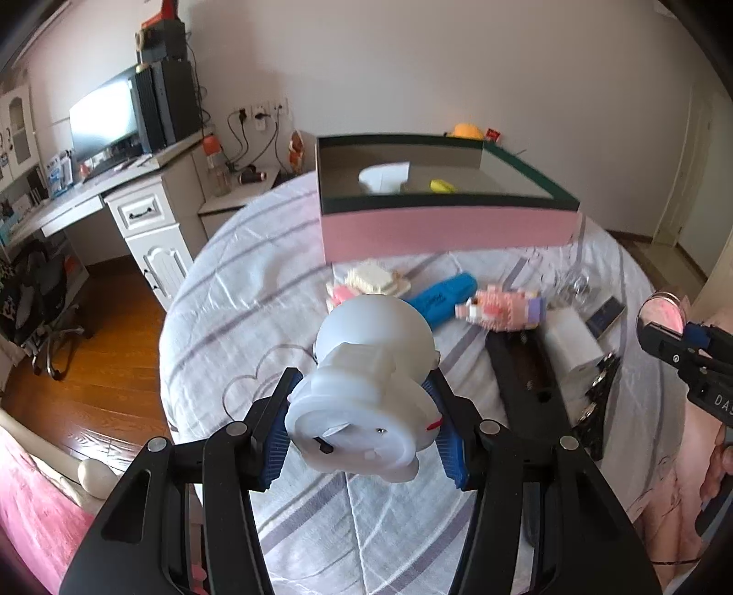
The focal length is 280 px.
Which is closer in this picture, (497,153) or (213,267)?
(213,267)

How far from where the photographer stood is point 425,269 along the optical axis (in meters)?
0.23

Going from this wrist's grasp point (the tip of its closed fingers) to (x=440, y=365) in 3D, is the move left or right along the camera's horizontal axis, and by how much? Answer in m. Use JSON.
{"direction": "right", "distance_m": 0.050}

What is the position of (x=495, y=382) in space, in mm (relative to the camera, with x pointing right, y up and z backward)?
(83, -50, -155)

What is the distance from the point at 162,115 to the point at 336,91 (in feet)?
2.45

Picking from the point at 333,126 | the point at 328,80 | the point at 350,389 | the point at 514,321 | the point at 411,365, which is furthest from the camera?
the point at 333,126

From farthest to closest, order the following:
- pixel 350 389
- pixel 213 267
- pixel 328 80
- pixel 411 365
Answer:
pixel 328 80
pixel 213 267
pixel 411 365
pixel 350 389

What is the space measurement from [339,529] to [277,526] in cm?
3.0

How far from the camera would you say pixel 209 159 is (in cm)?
89.0

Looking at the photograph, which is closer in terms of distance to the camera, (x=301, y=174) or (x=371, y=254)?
(x=371, y=254)

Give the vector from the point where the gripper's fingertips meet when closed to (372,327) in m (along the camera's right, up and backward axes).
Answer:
(0.005, 0.026, 0.034)

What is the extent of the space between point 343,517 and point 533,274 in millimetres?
244

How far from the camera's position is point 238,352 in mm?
171

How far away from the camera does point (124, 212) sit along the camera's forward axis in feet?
2.36

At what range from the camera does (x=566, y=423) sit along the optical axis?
0.387ft

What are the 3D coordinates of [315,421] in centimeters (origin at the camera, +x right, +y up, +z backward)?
(-1.3, -3.5, -7.7)

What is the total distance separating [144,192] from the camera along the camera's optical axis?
694 mm

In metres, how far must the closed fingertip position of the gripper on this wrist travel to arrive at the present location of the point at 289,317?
0.08

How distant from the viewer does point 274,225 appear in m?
0.28

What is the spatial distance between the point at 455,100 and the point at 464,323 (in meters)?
1.36

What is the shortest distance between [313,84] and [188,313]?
48.59 inches

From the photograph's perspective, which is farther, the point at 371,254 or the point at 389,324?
the point at 371,254

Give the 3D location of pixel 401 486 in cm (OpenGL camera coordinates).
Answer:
(2.0, -9.0, -11.4)

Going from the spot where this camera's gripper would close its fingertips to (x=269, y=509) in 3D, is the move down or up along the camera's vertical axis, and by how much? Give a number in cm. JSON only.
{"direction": "down", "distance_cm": 6.8}

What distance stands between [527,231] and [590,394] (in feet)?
0.57

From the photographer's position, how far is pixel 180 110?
75.2cm

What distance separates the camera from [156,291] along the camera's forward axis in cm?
101.1
